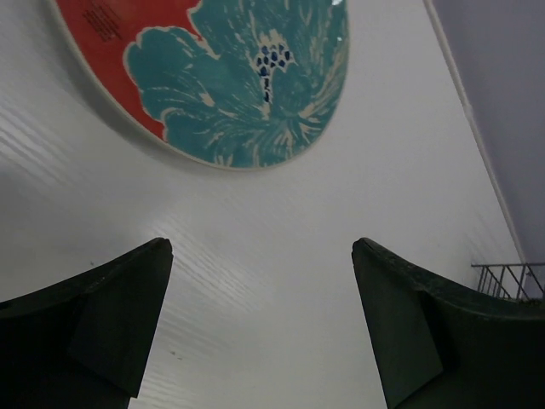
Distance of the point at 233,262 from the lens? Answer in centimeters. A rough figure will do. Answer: ~24 centimeters.
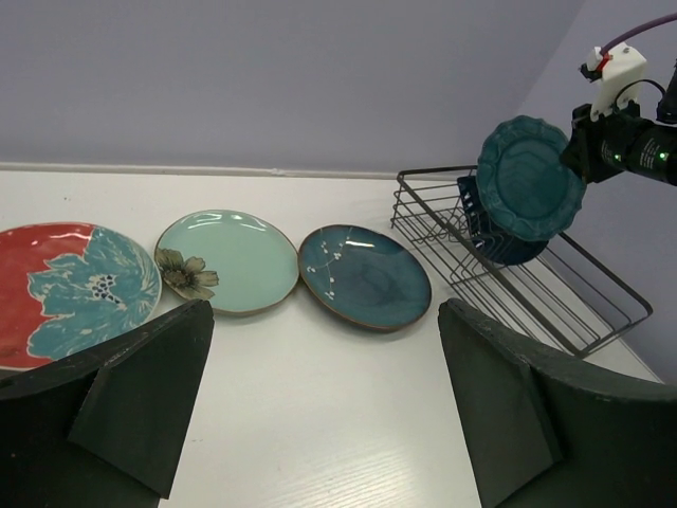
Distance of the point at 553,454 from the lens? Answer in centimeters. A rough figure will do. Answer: ~7 centimeters.
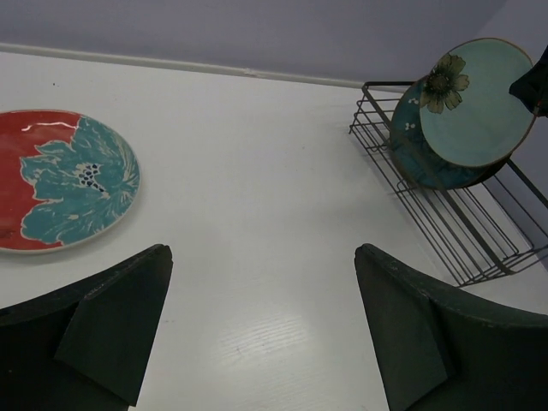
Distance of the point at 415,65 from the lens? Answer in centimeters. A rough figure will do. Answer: ~85 centimeters.
